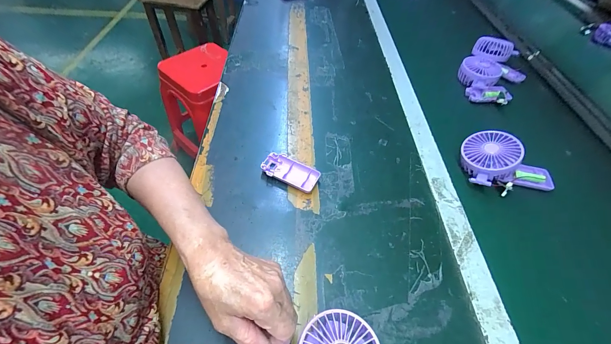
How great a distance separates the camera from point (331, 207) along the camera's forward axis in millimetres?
431

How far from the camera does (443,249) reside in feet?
1.311

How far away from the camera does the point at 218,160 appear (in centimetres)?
47.0

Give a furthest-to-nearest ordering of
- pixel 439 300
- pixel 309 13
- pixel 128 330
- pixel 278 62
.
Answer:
pixel 309 13 > pixel 278 62 > pixel 439 300 > pixel 128 330

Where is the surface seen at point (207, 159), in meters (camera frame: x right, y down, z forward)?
(-0.169, -0.022, 0.473)

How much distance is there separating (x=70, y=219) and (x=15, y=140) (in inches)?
2.40

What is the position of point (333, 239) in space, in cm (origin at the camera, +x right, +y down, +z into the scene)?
(4.1, 9.7, 39.7)

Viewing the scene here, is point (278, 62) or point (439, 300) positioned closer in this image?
point (439, 300)

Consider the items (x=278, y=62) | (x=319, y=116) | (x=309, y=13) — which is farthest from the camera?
(x=309, y=13)

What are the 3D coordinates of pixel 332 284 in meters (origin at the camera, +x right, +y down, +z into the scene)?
(0.036, 0.146, 0.360)

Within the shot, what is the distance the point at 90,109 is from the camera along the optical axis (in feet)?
0.879

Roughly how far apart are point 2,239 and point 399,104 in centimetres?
61.7

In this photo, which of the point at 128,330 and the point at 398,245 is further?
the point at 398,245

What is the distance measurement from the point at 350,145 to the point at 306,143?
8.4 centimetres

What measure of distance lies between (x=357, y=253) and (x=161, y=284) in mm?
259

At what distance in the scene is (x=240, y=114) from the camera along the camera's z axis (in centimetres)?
55.2

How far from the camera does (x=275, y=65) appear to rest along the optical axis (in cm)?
68.6

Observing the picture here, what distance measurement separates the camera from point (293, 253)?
1.245 feet

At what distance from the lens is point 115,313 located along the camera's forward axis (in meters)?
0.226

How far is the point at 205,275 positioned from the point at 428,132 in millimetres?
488

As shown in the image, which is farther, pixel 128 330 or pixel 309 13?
pixel 309 13

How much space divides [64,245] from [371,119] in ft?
1.707

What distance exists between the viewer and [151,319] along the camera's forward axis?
278mm
